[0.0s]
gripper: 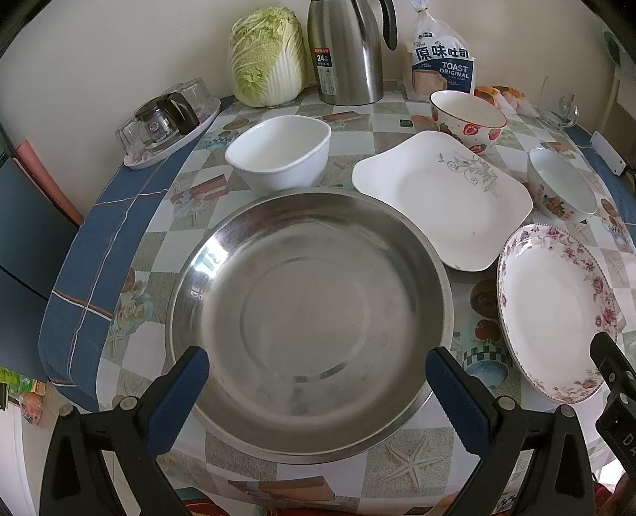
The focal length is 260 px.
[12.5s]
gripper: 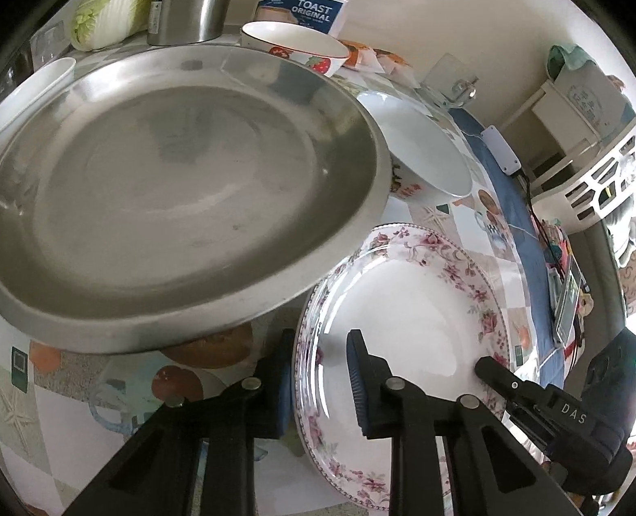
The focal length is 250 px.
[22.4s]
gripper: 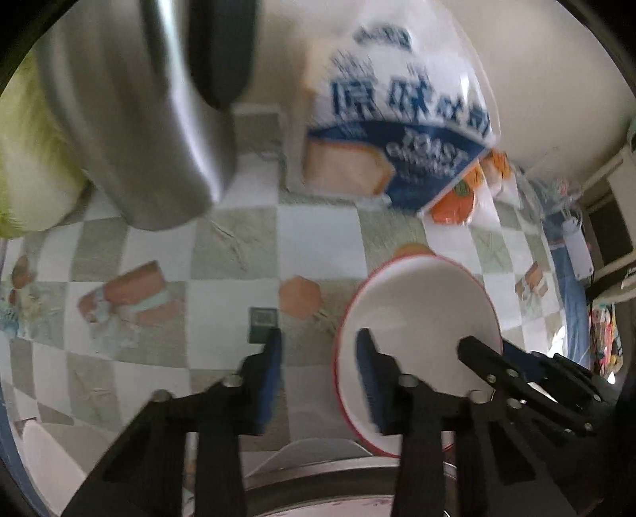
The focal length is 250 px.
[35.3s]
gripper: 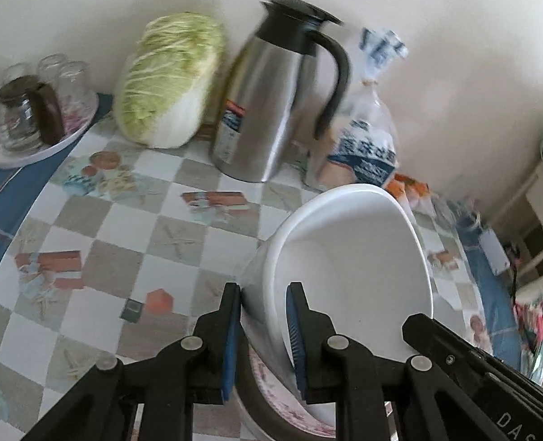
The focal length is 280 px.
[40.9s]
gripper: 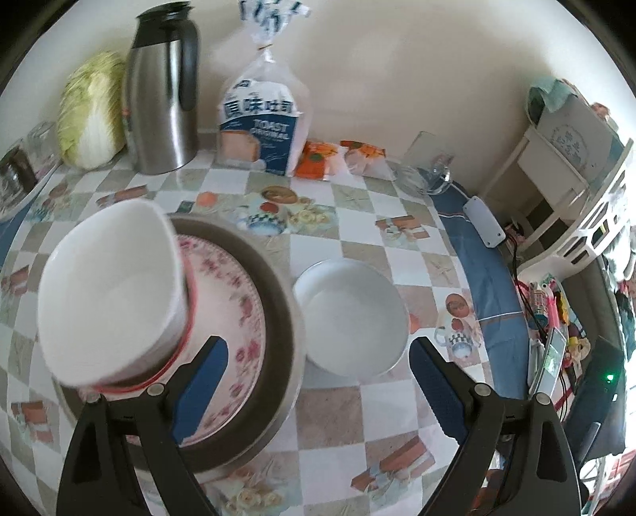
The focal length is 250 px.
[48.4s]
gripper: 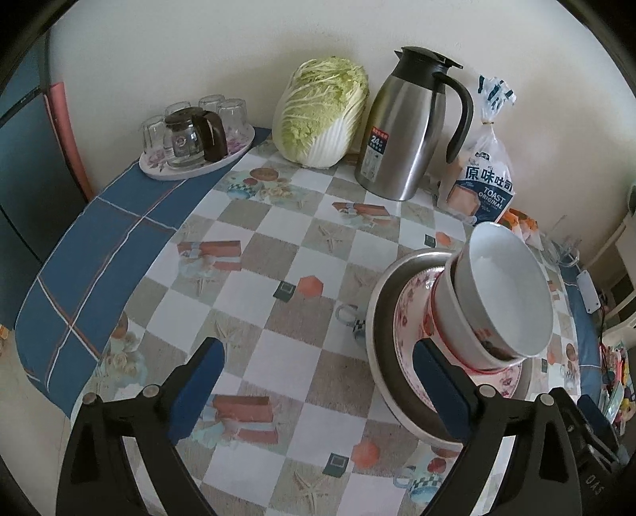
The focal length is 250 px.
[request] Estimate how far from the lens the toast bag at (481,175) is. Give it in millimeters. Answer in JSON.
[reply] {"estimate_mm": 322}
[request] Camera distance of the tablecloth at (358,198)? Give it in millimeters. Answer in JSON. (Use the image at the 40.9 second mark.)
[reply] {"estimate_mm": 382}
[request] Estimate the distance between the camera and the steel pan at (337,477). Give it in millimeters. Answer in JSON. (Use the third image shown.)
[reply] {"estimate_mm": 92}
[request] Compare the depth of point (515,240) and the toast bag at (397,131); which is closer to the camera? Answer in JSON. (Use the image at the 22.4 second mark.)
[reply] {"estimate": "toast bag at (397,131)"}
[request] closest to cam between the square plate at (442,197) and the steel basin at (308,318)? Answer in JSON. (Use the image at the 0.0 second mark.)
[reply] {"estimate": "steel basin"}
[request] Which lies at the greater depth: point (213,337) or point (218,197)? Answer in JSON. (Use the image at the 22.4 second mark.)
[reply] {"estimate": "point (218,197)"}
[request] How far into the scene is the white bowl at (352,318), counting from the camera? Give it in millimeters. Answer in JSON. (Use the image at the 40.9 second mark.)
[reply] {"estimate_mm": 245}
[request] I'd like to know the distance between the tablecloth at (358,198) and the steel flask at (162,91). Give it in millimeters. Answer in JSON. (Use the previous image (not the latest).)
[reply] {"estimate_mm": 348}
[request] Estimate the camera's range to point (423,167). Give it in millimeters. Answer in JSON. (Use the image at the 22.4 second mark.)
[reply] {"estimate_mm": 141}
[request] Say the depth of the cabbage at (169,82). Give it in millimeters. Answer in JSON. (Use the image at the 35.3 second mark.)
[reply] {"estimate_mm": 303}
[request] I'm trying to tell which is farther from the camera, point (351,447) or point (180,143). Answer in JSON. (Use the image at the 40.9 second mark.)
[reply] {"estimate": "point (180,143)"}
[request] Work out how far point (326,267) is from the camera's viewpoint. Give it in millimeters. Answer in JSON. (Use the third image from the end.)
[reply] {"estimate_mm": 159}
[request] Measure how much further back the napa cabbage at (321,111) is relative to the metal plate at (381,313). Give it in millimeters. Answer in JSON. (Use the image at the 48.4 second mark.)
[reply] {"estimate_mm": 90}
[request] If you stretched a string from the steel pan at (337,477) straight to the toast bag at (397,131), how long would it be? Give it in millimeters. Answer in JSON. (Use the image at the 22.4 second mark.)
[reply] {"estimate_mm": 189}
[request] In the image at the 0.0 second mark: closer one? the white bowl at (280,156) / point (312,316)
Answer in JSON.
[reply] {"estimate": "point (312,316)"}
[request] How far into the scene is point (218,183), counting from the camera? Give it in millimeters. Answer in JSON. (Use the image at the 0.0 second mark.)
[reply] {"estimate_mm": 337}
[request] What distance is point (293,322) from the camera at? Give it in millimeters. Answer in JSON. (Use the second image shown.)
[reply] {"estimate_mm": 130}
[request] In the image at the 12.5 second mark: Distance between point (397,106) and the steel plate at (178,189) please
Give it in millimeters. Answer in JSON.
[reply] {"estimate_mm": 194}
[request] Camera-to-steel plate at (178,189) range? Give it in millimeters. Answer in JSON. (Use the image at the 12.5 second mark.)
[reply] {"estimate_mm": 107}
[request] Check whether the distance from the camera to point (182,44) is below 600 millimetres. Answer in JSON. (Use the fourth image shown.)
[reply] {"estimate": true}
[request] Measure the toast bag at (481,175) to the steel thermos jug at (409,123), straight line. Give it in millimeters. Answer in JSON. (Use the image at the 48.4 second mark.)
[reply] {"estimate_mm": 152}
